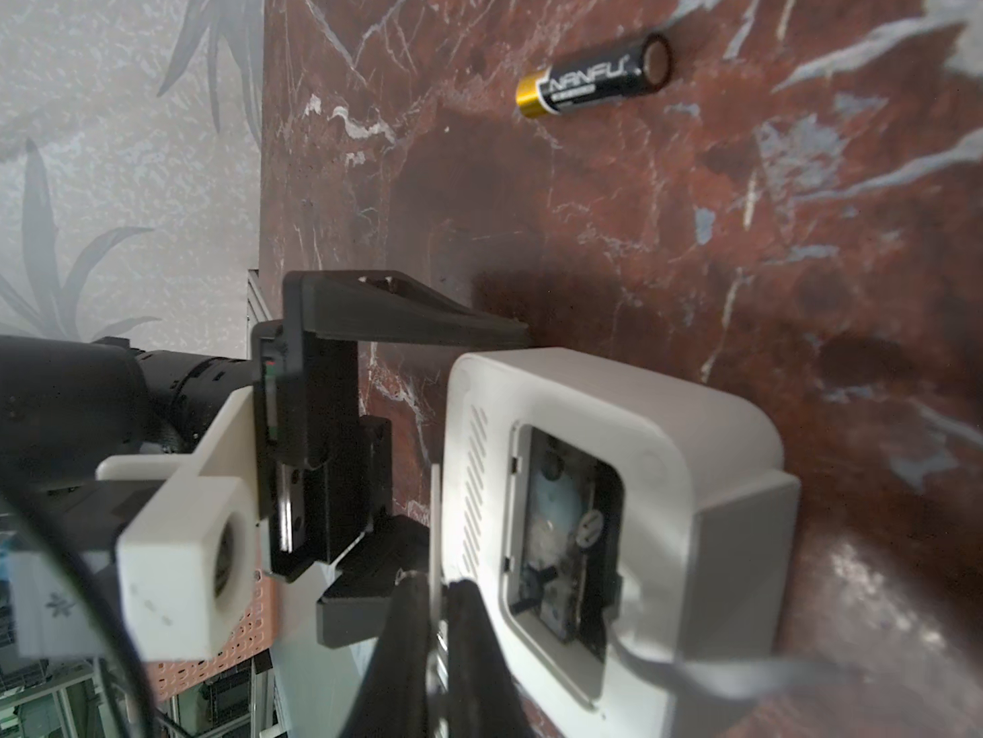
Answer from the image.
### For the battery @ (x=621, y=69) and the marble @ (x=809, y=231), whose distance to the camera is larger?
The battery.

